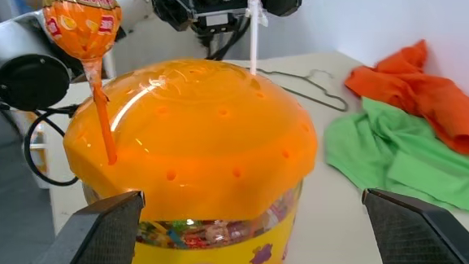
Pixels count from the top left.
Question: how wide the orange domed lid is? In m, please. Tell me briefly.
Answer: 0.136 meters

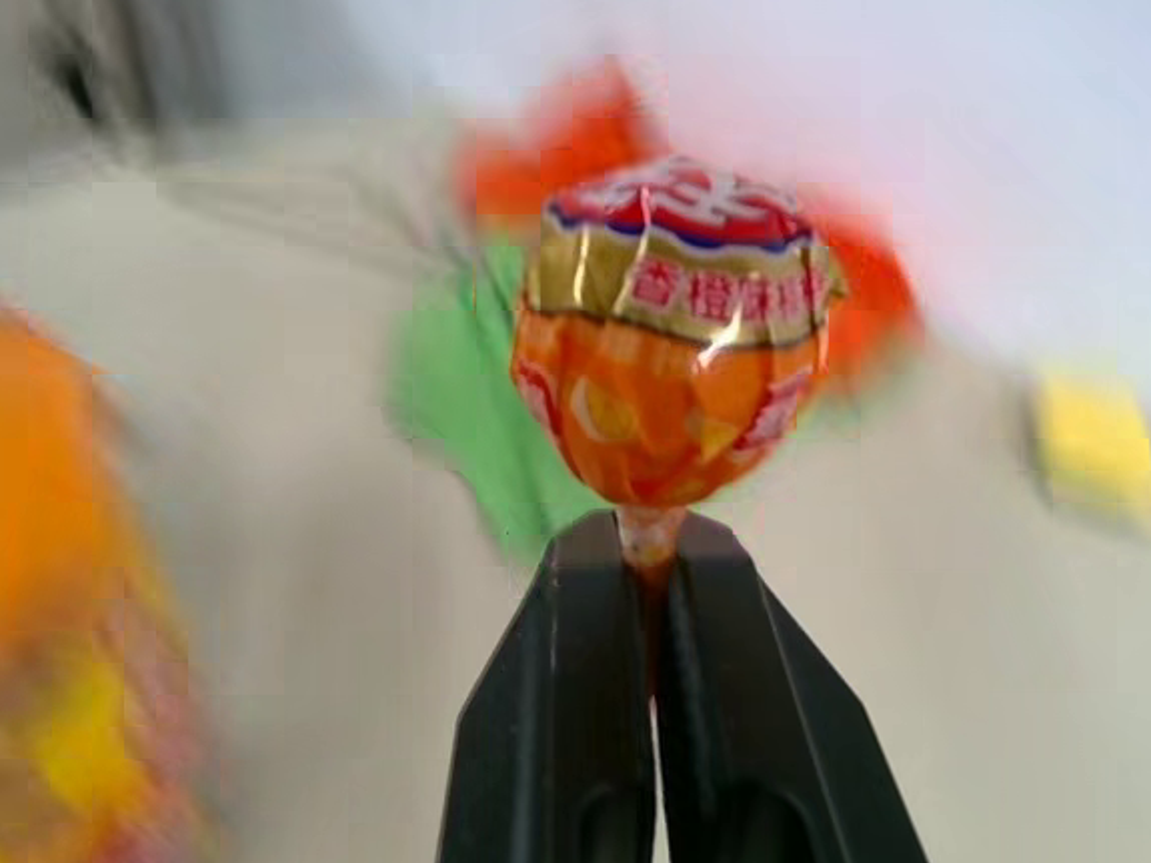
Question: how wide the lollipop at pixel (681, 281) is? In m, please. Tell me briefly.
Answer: 0.029 meters

